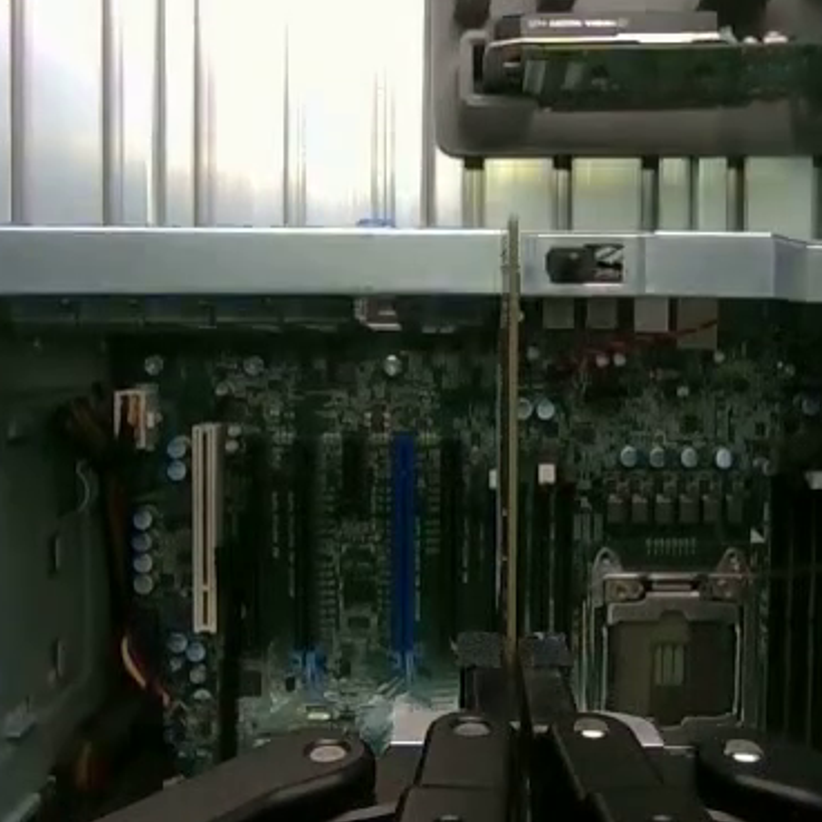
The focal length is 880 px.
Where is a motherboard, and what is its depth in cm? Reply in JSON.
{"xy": [320, 494], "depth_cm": 37.7}
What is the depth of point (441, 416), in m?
0.379
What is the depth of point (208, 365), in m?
0.373
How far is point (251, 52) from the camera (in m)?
0.384
